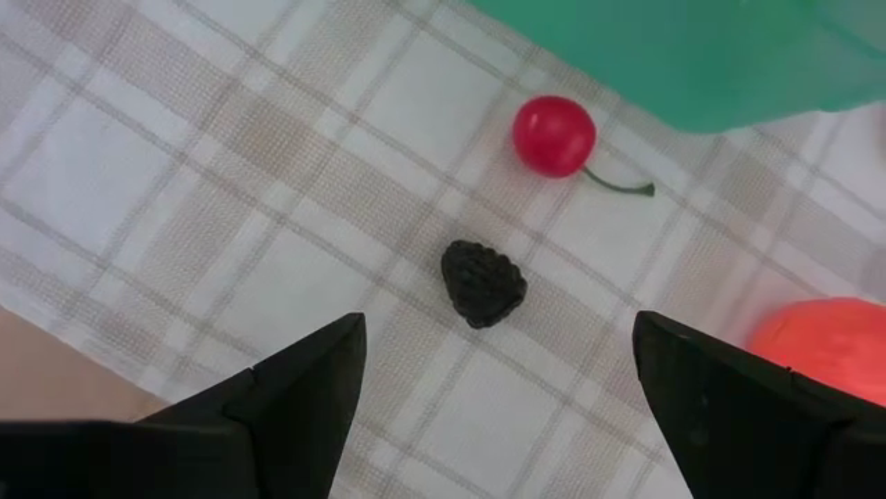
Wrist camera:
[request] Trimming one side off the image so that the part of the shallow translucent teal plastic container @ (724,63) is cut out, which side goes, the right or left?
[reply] right
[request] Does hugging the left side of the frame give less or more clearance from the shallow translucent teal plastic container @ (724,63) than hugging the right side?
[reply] more
